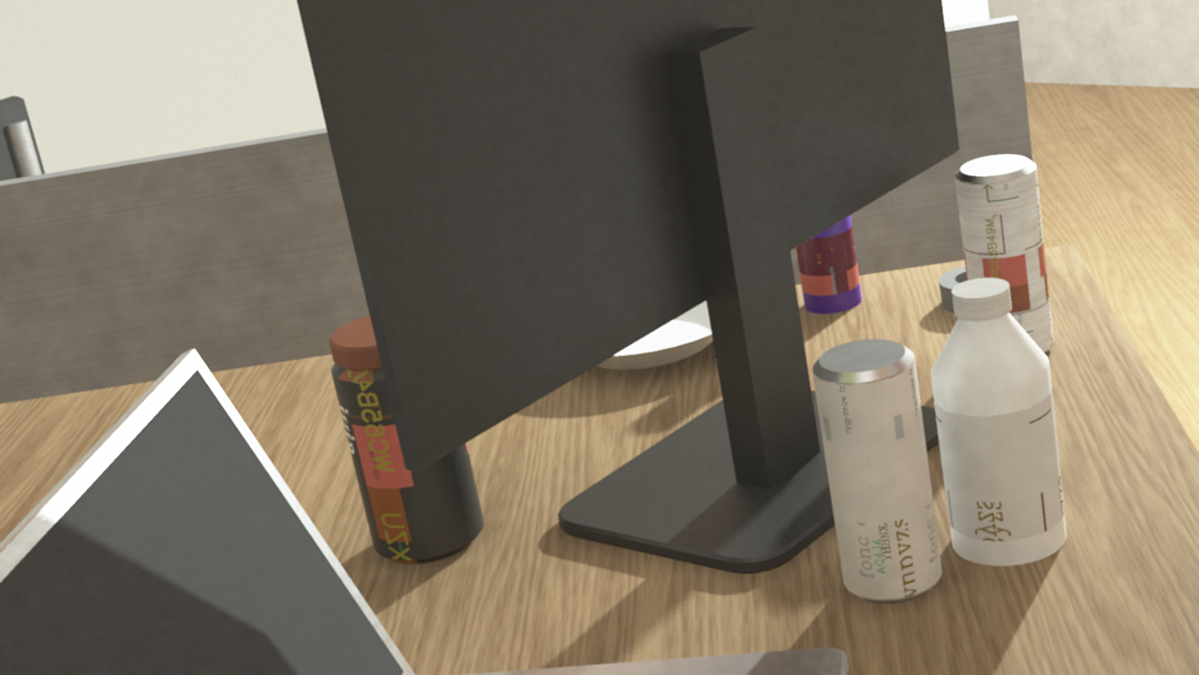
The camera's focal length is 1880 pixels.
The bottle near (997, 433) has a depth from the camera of 99 cm.
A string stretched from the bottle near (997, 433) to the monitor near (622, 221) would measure 24 cm.
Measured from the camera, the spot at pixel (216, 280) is 182 cm away.
